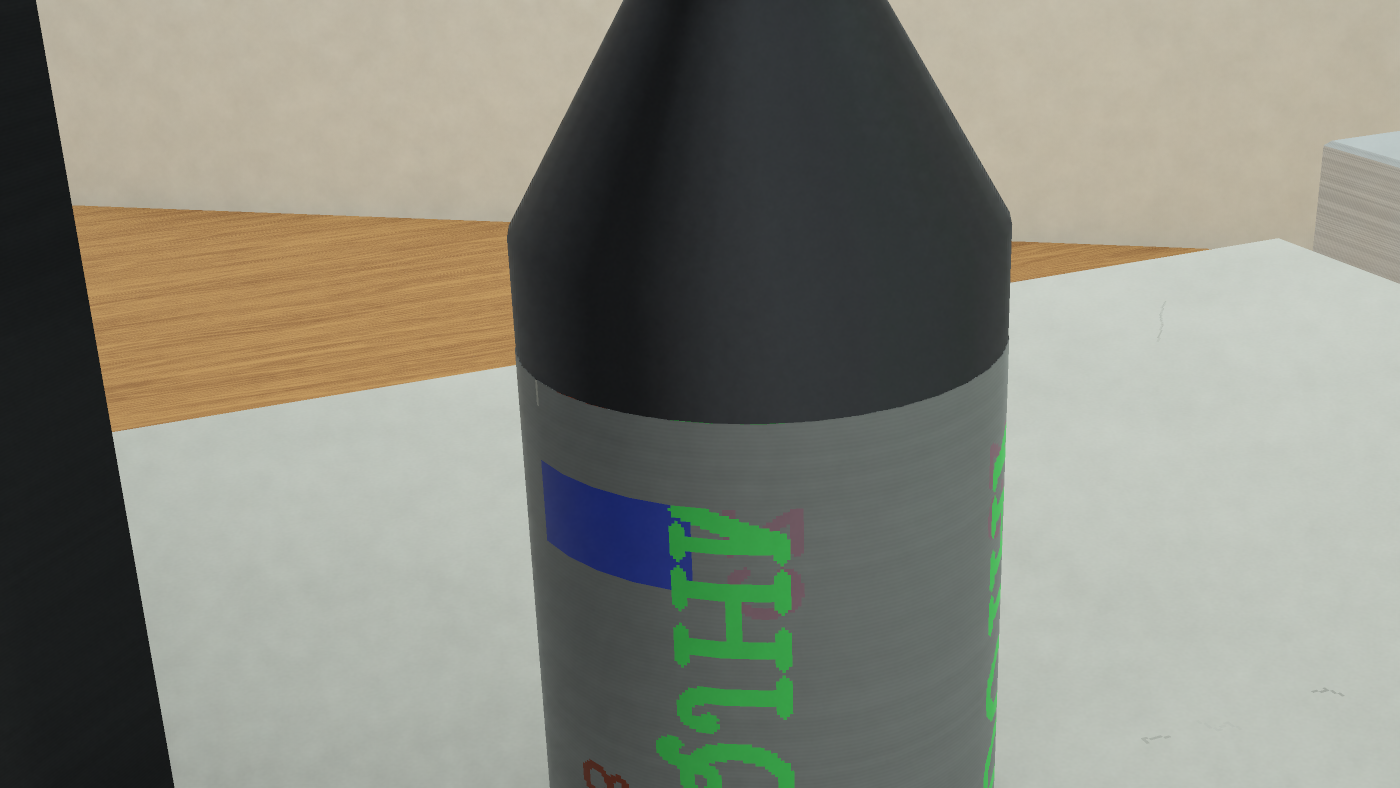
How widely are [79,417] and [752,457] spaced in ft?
0.220

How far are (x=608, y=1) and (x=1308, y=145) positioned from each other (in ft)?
3.739

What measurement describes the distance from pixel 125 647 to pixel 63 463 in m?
0.023

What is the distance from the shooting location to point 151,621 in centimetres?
30.6

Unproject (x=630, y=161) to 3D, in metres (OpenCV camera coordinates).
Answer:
(-0.007, -0.024, 0.174)

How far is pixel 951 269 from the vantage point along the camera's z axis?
174mm

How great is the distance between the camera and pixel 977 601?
0.636 ft

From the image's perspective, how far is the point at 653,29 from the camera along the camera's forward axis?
17.6 centimetres

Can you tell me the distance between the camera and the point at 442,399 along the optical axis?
0.402 metres

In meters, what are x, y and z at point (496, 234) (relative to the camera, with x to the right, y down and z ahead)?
(-0.352, -0.276, 2.941)

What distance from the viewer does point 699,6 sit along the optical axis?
6.81 inches

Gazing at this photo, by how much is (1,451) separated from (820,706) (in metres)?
0.087

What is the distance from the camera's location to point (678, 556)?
0.180m

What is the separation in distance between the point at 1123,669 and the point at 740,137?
0.146m

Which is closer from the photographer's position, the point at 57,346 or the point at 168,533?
the point at 57,346

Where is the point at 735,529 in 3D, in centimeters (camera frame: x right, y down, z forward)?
(0.4, 1.4, 17.7)

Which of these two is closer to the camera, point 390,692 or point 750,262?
point 750,262

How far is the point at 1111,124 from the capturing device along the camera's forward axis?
268.7cm

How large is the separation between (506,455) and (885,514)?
20.1 cm

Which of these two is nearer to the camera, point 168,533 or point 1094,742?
point 1094,742

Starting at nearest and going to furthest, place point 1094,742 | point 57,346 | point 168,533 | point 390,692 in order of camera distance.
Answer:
1. point 57,346
2. point 1094,742
3. point 390,692
4. point 168,533

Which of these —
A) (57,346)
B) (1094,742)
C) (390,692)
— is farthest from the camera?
(390,692)

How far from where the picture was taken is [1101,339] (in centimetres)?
42.5
